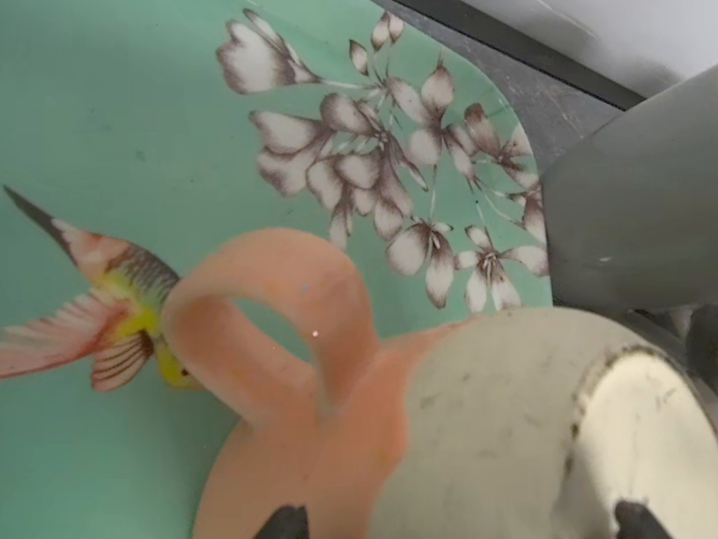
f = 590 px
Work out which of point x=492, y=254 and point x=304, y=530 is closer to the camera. point x=304, y=530
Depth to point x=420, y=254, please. 21.3 cm
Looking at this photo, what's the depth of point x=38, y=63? 15.0 cm
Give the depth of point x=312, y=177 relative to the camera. 19.1 cm
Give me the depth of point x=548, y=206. 23.9 cm
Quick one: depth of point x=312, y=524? 11.0 cm
